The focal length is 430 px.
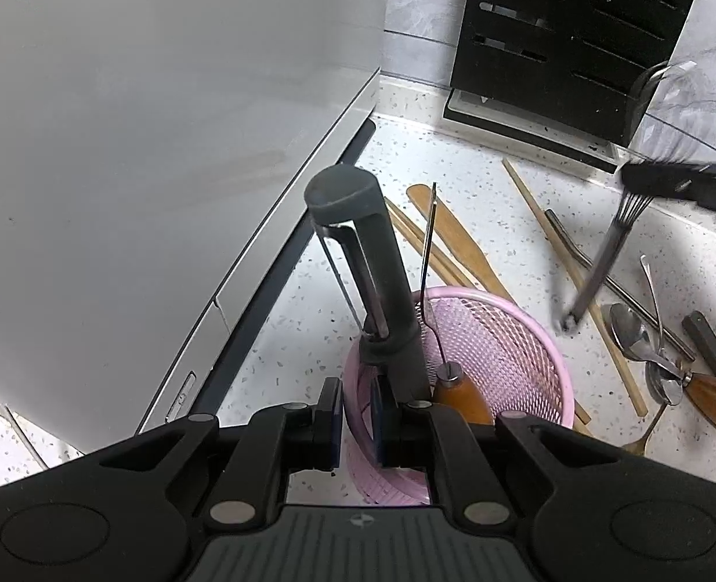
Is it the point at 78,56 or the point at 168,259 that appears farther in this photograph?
the point at 168,259

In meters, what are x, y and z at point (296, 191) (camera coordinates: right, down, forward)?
(-0.039, -0.063, 0.269)

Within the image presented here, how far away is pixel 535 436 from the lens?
7.8cm

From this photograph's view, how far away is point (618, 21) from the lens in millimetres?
224

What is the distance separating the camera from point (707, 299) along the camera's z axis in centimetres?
30.6

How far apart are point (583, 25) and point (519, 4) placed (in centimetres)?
5.0

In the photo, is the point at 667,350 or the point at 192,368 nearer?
the point at 192,368

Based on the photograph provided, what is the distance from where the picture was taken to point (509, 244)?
0.324 m

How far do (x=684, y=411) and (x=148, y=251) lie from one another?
1.149ft

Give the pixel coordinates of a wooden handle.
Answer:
[461,390]

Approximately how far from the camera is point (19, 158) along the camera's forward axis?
7.5cm

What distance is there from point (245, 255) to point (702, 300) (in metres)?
0.385

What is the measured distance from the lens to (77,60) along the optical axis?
0.262ft

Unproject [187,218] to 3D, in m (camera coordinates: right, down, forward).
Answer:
(-0.068, -0.029, 0.161)

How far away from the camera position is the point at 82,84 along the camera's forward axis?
85 mm

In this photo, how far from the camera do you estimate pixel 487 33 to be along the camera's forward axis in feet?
0.902

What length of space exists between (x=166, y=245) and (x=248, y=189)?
0.065m

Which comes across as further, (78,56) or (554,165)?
(554,165)
